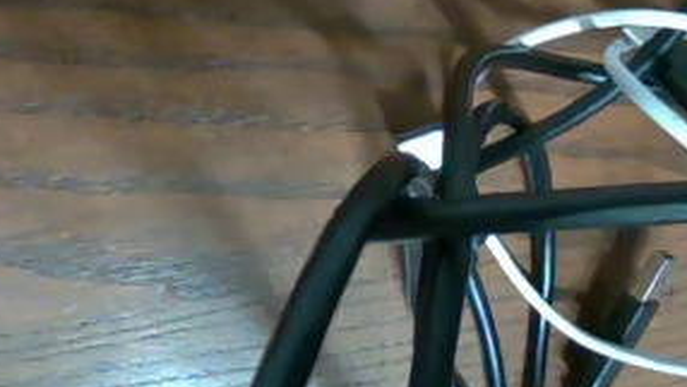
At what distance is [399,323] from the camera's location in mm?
181

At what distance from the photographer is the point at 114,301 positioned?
6.47 inches

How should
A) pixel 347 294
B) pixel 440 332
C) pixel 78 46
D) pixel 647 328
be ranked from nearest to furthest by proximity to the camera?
1. pixel 440 332
2. pixel 78 46
3. pixel 347 294
4. pixel 647 328

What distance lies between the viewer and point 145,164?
0.162 meters

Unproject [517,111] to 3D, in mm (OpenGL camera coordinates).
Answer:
(40, 19, -179)

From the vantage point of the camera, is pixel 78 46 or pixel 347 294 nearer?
pixel 78 46

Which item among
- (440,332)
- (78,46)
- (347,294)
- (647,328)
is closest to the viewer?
(440,332)

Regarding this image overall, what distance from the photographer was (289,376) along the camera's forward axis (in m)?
0.085

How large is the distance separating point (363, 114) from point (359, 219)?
8.3 centimetres

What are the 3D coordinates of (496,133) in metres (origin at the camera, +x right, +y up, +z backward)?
(0.035, 0.014, -0.178)

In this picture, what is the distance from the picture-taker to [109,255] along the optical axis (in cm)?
16.3

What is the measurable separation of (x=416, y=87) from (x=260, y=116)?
0.035 m

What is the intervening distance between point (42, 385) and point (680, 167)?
159 mm

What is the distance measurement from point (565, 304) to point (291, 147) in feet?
0.262

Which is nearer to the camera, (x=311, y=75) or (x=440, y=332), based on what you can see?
(x=440, y=332)

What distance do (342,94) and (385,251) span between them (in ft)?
0.118

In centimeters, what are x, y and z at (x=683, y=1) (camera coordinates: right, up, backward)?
(8.4, 4.7, -18.8)

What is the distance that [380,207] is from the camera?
94 mm

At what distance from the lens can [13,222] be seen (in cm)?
15.8

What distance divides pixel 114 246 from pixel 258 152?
3.5cm

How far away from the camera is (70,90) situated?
0.157 m

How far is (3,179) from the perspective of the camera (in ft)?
0.513
